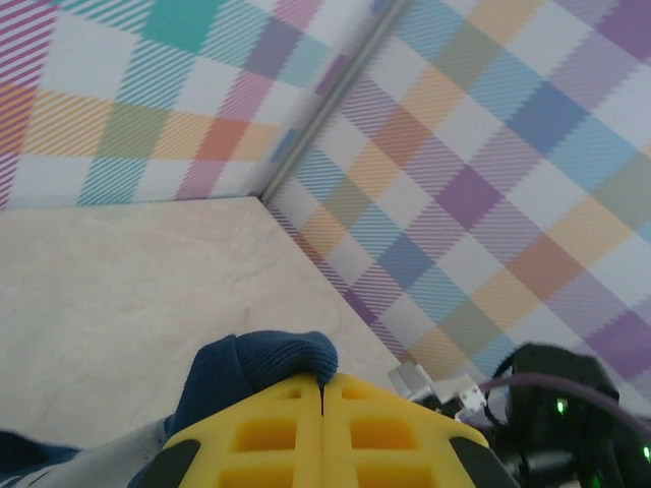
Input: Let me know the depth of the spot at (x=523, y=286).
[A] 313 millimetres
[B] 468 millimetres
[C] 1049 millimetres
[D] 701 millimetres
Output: D
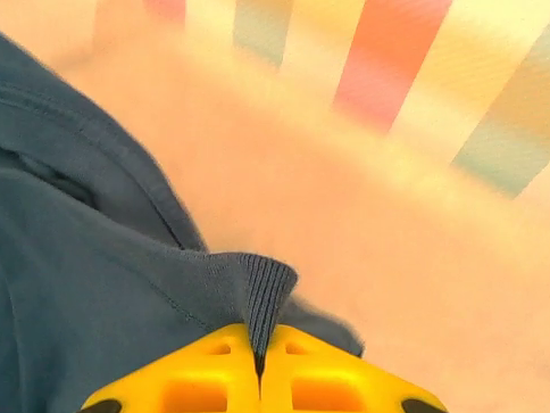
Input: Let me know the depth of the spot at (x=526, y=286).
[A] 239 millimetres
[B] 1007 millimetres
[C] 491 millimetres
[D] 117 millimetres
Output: C
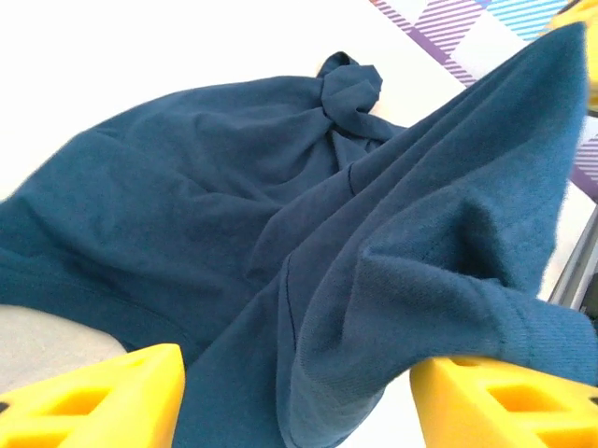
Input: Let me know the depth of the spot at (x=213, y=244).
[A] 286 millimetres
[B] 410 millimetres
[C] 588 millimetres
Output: A
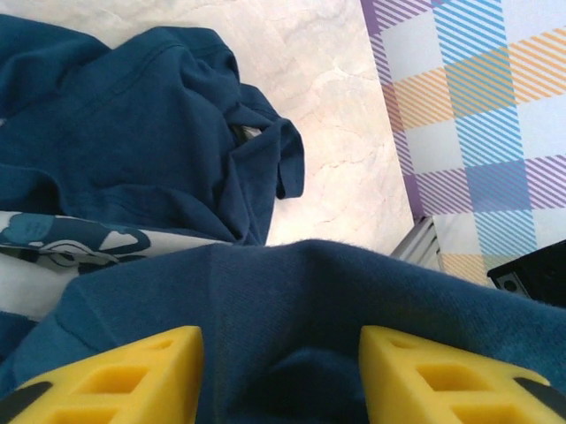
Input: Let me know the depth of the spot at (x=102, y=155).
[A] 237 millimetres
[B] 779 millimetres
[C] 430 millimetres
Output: A
